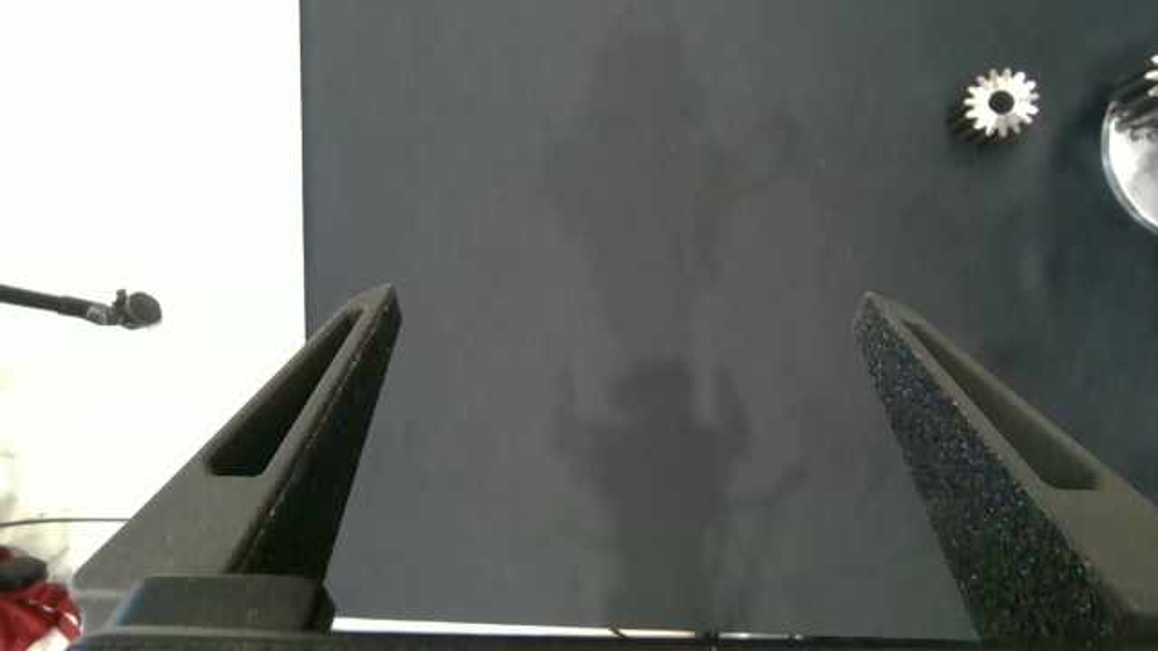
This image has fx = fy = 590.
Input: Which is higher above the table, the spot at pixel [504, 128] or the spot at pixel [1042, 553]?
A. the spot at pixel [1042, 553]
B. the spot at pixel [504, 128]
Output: A. the spot at pixel [1042, 553]
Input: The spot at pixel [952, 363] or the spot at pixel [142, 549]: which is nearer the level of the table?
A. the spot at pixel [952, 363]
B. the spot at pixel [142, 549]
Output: A. the spot at pixel [952, 363]
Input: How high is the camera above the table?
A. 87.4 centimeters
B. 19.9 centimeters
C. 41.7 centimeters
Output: C. 41.7 centimeters
